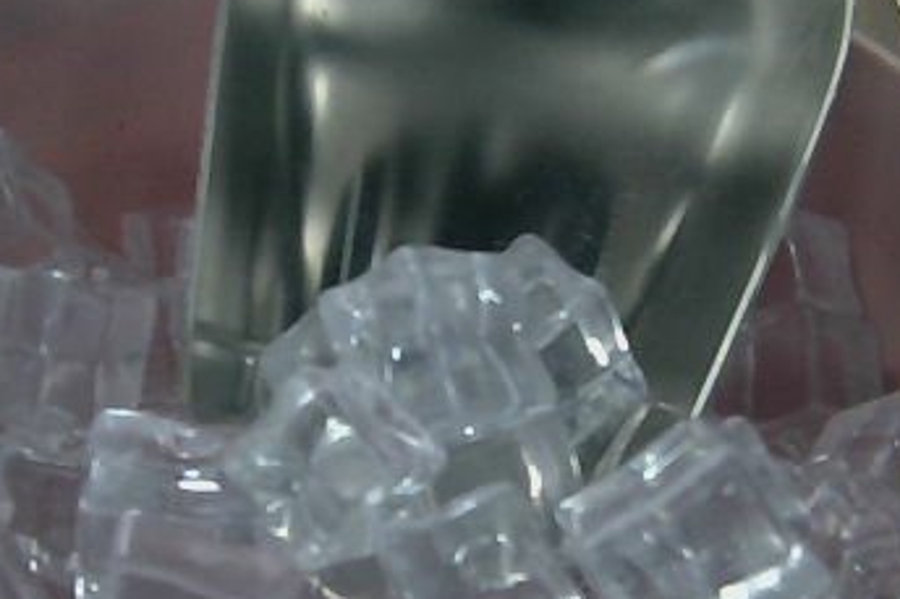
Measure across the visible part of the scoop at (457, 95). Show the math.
True span ≈ 10.2 cm
Opposite edges: (214, 94), (831, 97)
Span in pixels = √((831 - 214)² + (97 - 94)²) = 617 px
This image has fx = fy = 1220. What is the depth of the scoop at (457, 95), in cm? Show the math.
Distance from the camera = focal length · true span / span in pixels = 1220 · 10.2 / 617 = 20.2 cm
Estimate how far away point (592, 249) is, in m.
0.213
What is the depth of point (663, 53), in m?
0.209
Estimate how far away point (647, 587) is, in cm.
17.1
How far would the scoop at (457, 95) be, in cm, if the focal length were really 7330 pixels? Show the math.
Distance from the camera = focal length · true span / span in pixels = 7330 · 10.2 / 617 = 121.2 cm
